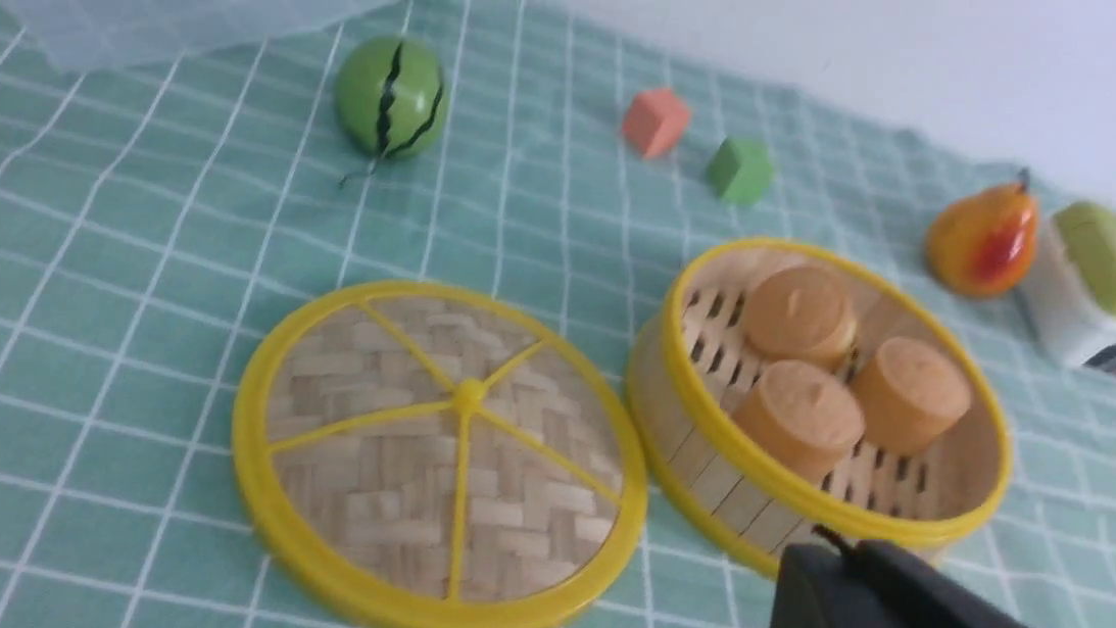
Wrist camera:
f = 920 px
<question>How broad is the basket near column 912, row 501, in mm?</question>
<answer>193 mm</answer>
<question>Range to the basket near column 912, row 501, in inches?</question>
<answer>20.1 in</answer>
